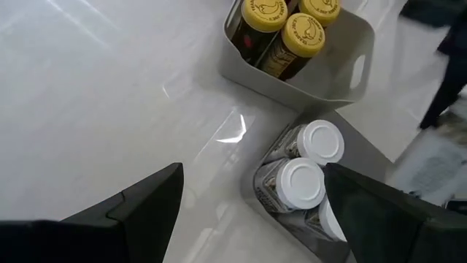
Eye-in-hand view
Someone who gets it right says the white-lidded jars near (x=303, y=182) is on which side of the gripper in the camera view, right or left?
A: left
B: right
B
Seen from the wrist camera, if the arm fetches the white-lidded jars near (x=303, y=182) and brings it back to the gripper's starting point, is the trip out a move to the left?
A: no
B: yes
A
